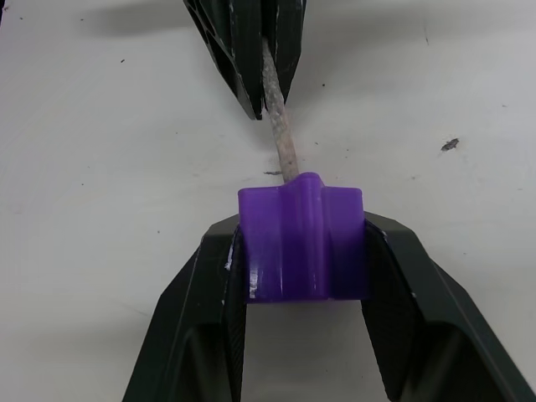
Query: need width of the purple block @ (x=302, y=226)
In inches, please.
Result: 1.2
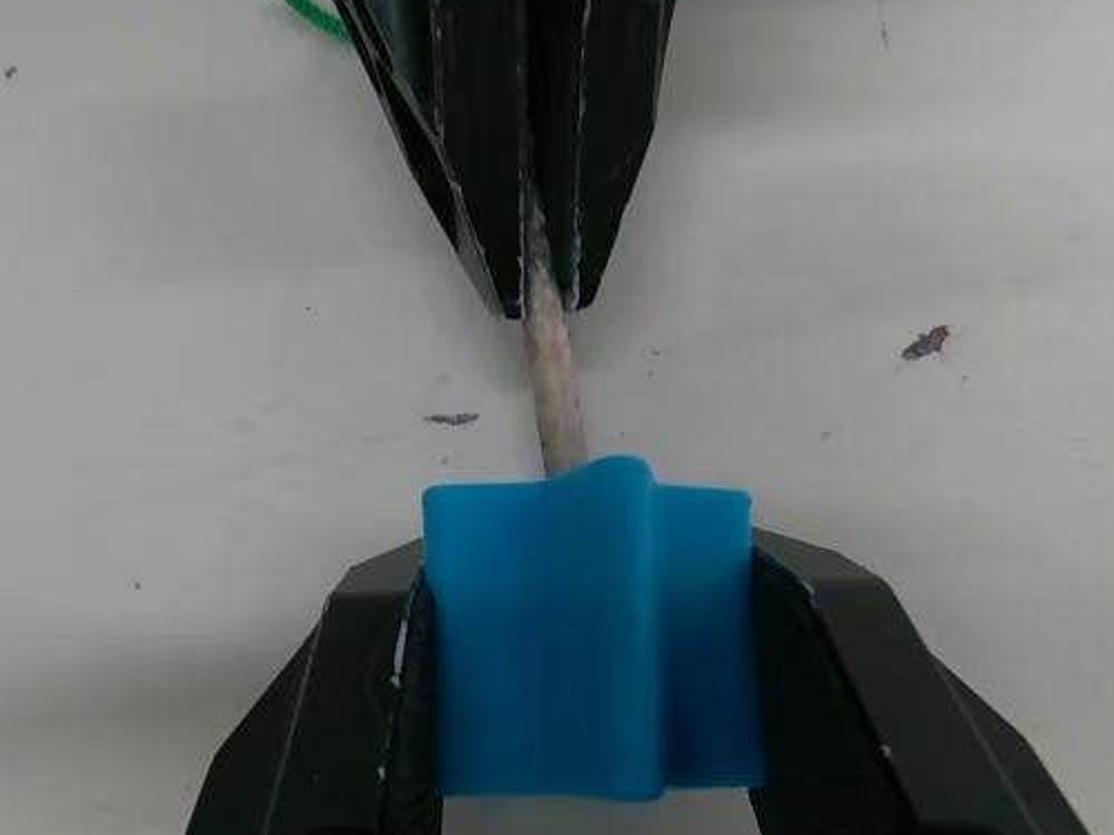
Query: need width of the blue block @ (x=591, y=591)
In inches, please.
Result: 1.1
